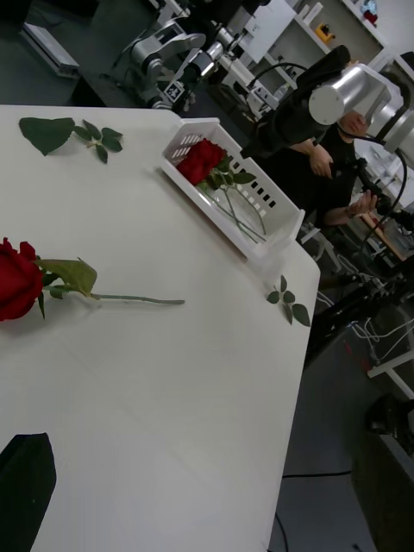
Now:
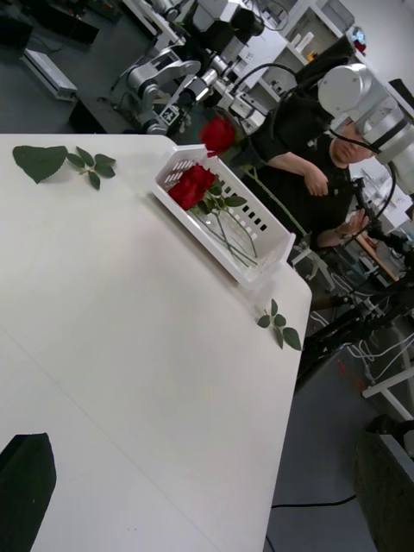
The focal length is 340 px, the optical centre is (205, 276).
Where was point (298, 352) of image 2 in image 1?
[307, 328]
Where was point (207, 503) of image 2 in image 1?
[221, 470]
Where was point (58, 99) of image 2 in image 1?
[59, 76]
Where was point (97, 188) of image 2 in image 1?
[104, 162]
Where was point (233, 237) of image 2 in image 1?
[241, 214]
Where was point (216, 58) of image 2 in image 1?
[222, 30]
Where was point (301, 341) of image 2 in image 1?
[310, 317]
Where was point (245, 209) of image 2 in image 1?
[253, 185]
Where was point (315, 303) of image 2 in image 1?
[323, 280]
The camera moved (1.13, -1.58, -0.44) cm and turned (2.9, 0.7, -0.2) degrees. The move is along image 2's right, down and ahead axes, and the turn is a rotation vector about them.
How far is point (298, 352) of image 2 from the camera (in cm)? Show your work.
Match in image 1: (307, 328)
Lens distortion: small
Corrected for the turn = (307, 328) rotated by (-2.9, -0.7, 0.2) degrees = (303, 346)
Parallax in y = 346 − 352 = -6 px, too small to triangulate
Depth by eye ≈ 79.8 cm
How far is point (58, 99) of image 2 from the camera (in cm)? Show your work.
Match in image 1: (59, 76)
Lens distortion: small
Corrected for the turn = (59, 76) rotated by (-2.9, -0.7, 0.2) degrees = (59, 97)
Parallax in y = 97 − 99 = -2 px, too small to triangulate
Depth by eye ≈ 234.2 cm
